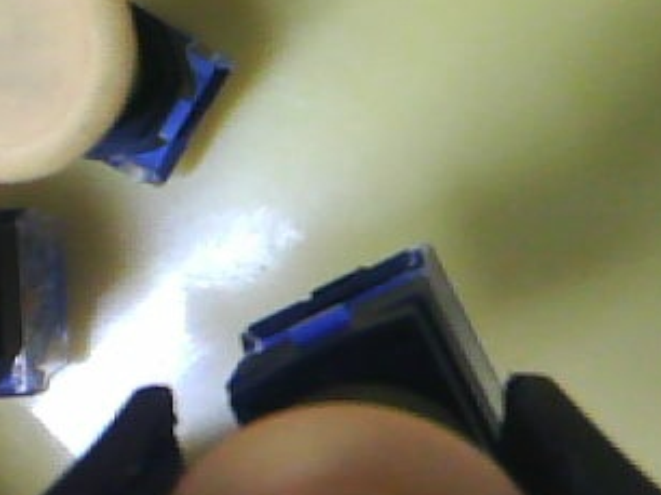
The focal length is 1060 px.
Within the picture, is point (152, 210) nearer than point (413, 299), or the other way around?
point (413, 299)

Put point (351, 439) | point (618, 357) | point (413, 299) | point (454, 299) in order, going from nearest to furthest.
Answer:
point (351, 439), point (413, 299), point (454, 299), point (618, 357)

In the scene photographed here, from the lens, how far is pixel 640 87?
0.219 m

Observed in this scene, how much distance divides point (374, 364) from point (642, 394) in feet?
0.392

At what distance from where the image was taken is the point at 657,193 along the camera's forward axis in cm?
22.0

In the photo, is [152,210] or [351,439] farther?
[152,210]

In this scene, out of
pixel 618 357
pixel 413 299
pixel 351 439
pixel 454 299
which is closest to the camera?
pixel 351 439

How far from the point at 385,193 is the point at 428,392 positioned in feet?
0.353

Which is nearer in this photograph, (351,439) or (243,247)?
(351,439)

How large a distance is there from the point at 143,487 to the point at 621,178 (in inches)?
5.98

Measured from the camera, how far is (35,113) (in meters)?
0.151

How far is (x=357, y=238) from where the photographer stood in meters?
0.225

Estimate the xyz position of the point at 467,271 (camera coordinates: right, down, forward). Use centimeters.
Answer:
(2.9, 0.5, 22.4)

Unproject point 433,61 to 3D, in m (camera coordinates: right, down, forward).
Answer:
(0.022, -0.039, 0.222)

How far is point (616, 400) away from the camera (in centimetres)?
22.3

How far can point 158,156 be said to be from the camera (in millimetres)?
206

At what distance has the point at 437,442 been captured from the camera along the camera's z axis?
0.305 ft

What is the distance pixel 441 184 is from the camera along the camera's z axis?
8.79 inches

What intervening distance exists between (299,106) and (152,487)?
5.50 inches

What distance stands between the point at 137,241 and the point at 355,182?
4.9 cm

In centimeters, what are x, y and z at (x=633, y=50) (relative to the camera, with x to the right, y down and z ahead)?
(6.3, -4.1, 21.8)

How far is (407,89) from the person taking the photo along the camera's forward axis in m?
0.222
